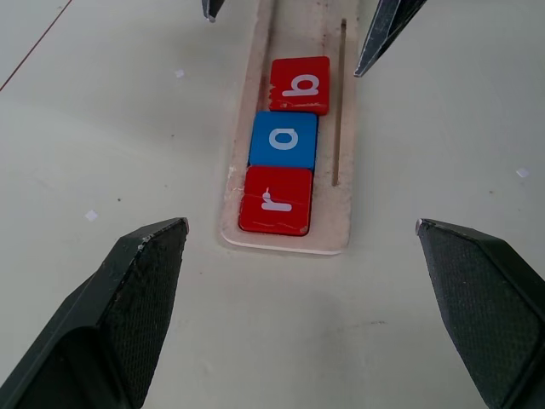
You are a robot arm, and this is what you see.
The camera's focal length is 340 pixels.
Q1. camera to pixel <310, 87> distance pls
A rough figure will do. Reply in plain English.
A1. The depth is 167 millimetres.

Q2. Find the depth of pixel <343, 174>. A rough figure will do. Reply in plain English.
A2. It's 156 millimetres away.

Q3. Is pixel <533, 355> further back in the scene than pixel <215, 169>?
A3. No.

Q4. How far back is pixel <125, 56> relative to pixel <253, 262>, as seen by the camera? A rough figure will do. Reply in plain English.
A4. The gap is 51 millimetres.

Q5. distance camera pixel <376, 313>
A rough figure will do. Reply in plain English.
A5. The camera is 137 millimetres from pixel <376, 313>.

